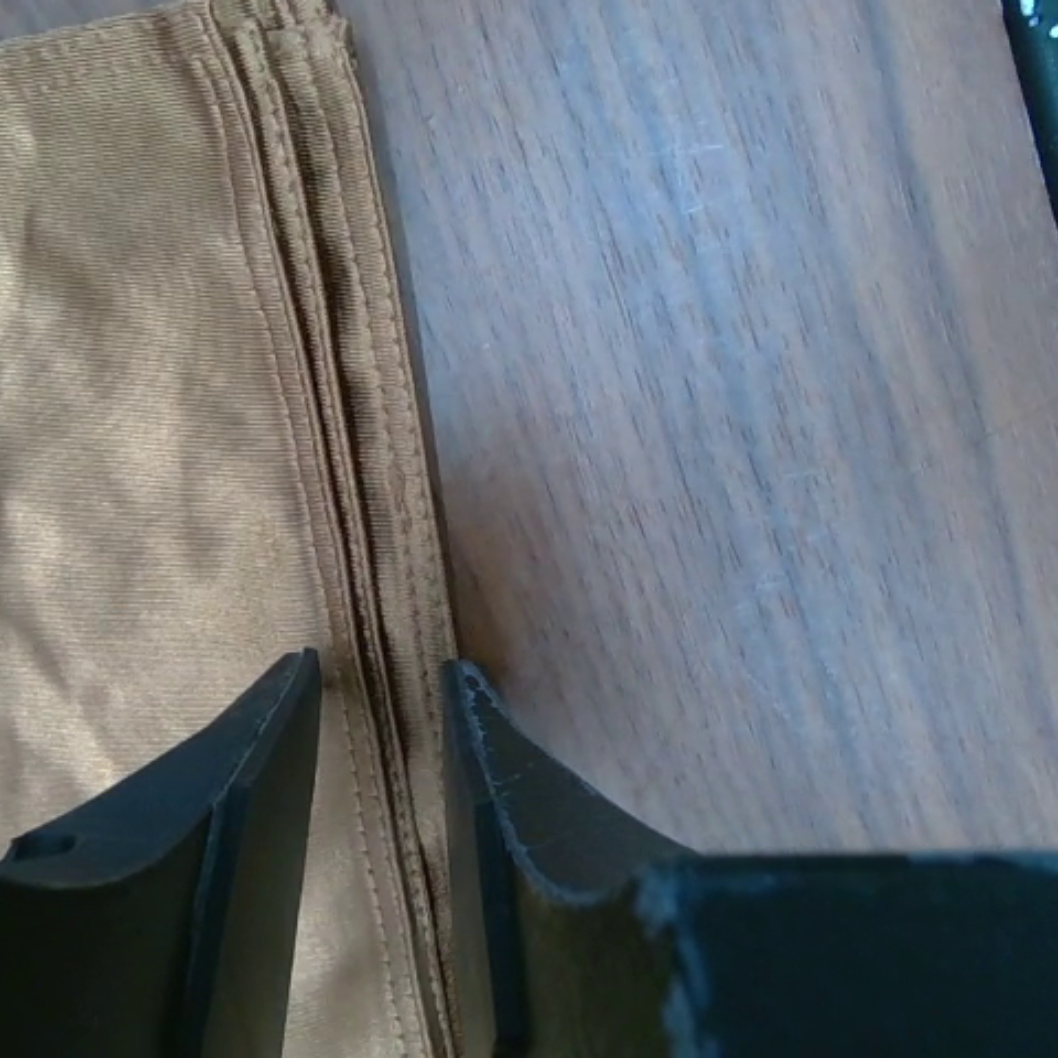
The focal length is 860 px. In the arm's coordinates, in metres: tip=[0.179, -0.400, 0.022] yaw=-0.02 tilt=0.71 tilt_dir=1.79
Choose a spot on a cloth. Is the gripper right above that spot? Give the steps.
Cloth: pixel (67, 441)
Where the gripper would land: (387, 667)
Gap right in the image ~ -0.060 m
Gap up in the image ~ 0.040 m
Image right, in the arm's axes = (cos(yaw), sin(yaw)) = (cos(-0.02), sin(-0.02)) = (1.000, -0.020)
Image up, in the arm's axes = (-sin(yaw), cos(yaw)) = (0.020, 1.000)
Move = gap right * image right + gap up * image up = -0.060 * (1.000, -0.020) + 0.040 * (0.020, 1.000) = (-0.059, 0.041) m
Goal = tip + move = (0.179, -0.400) + (-0.059, 0.041) = (0.120, -0.359) m
Length of the move = sqrt((-0.059)**2 + 0.041**2) = 0.072 m
Lined up (within 0.02 m)? 0.072 >= 0.02, so no
